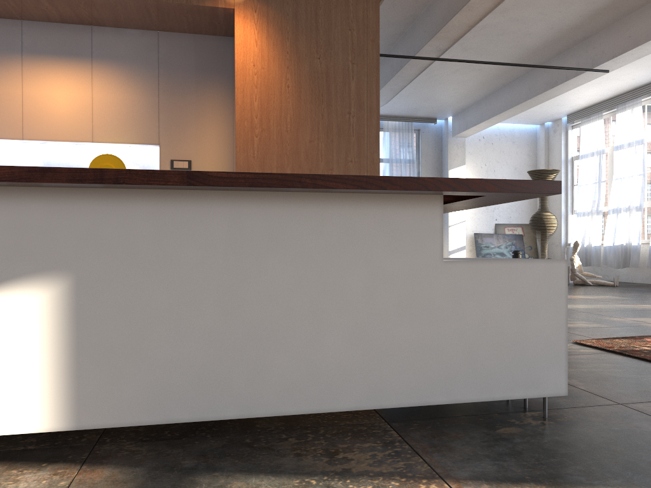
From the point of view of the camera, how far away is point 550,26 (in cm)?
823

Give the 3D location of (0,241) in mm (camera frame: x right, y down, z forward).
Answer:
(-1122, -47, 1809)

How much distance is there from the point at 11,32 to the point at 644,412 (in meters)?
4.79

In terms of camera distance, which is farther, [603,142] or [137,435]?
[603,142]

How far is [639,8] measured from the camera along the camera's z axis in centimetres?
764

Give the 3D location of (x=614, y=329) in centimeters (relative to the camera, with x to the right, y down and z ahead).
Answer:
(232, 64, 492)

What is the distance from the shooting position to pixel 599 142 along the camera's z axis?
41.8ft

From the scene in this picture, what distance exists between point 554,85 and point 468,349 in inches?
341

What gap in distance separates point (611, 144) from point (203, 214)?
12618 millimetres

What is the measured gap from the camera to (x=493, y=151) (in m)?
14.6

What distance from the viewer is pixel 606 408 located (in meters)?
2.48

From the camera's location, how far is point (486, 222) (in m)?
14.6

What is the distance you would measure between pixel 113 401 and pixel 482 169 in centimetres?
1365

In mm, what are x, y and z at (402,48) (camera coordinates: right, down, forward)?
(798, -3164, 8572)

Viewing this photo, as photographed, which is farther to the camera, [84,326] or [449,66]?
[449,66]

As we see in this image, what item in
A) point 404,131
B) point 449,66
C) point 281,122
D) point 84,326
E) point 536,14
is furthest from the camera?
point 404,131

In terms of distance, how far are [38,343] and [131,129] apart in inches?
116

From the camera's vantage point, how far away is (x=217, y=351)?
1.97 metres

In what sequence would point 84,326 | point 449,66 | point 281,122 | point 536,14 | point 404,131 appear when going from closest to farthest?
point 84,326 → point 281,122 → point 536,14 → point 449,66 → point 404,131

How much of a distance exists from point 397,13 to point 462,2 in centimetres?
151

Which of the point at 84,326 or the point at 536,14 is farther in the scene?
the point at 536,14

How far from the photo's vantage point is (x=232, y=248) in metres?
1.98

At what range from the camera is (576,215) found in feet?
43.7
